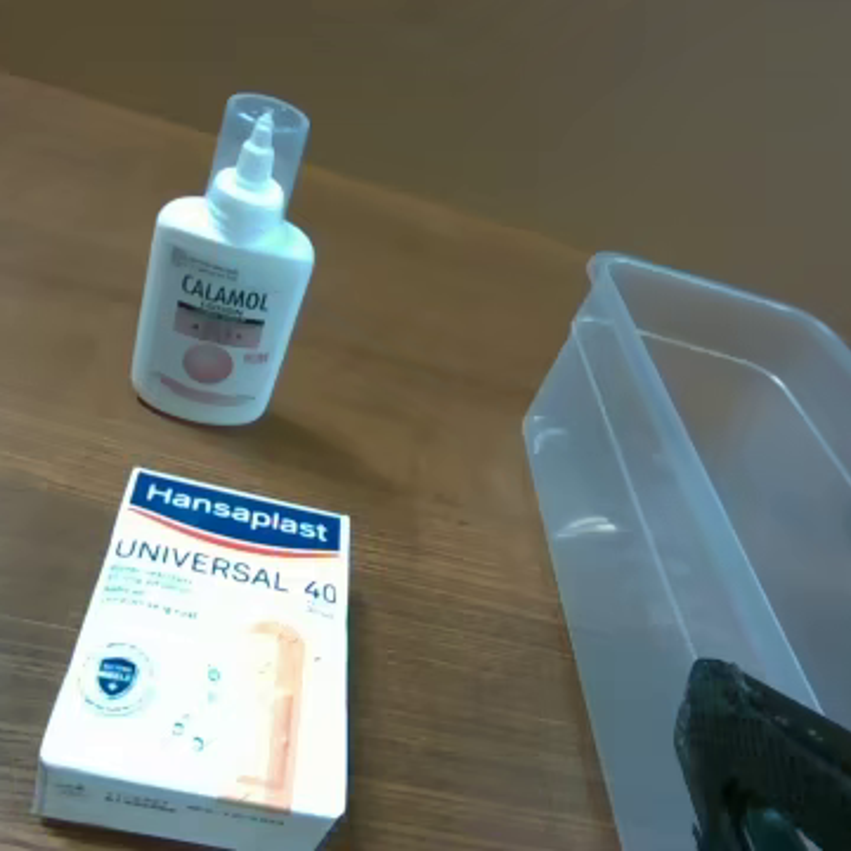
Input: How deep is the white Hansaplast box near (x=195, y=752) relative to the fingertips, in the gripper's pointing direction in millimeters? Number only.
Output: 74
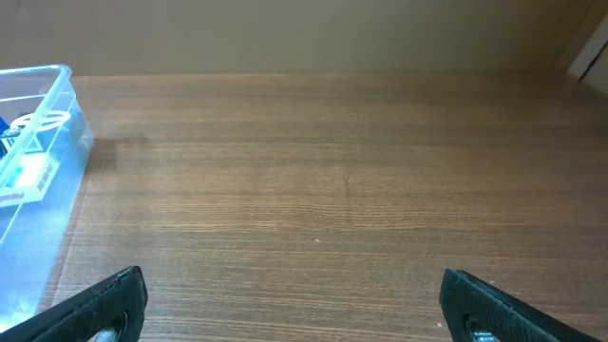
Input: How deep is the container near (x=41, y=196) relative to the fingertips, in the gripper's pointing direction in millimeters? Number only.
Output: 169
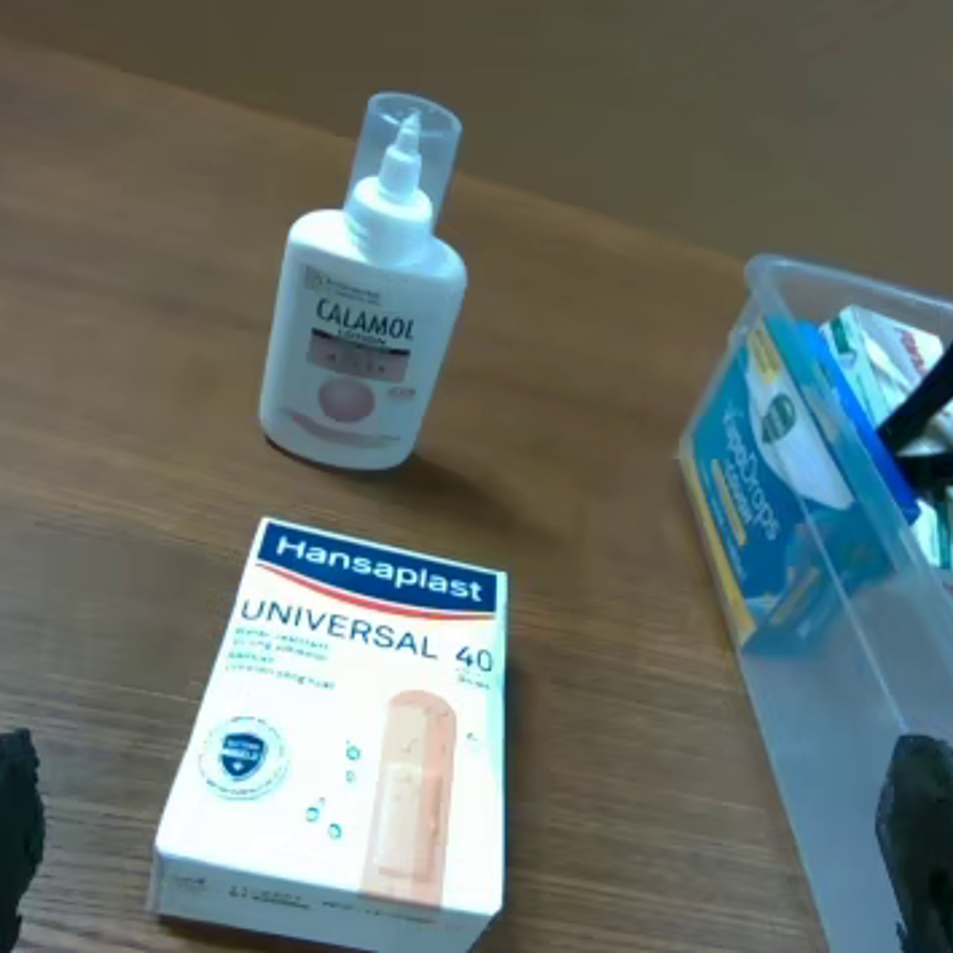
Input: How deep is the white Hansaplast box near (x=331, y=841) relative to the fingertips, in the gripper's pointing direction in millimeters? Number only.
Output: 73
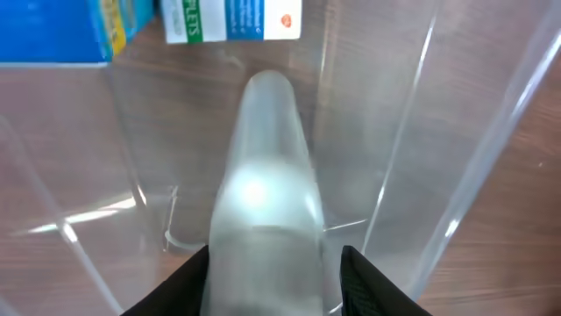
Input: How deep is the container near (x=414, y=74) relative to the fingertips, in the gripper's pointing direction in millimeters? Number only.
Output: 108
